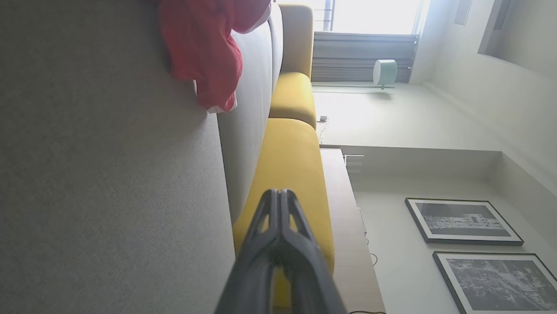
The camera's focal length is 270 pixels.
Which of the garment @ (206, 24) and pixel (53, 243) is at the greater distance from the camera?
garment @ (206, 24)
Which of pixel (3, 73) and pixel (74, 106) is at the greater distance from the camera?
pixel (74, 106)
Which of pixel (23, 205) and pixel (450, 100) is at the greater distance from the camera?
pixel (450, 100)
Which of pixel (487, 110) and pixel (390, 0) is at the greater distance from the camera?
pixel (390, 0)
I want to know how far pixel (390, 0) is from the garment @ (206, 24). I need it in cm. Leave out the unit.
356.0
Now find how far pixel (53, 243) is from pixel (487, 110). I need it in cm. Leave out the unit.
275.4
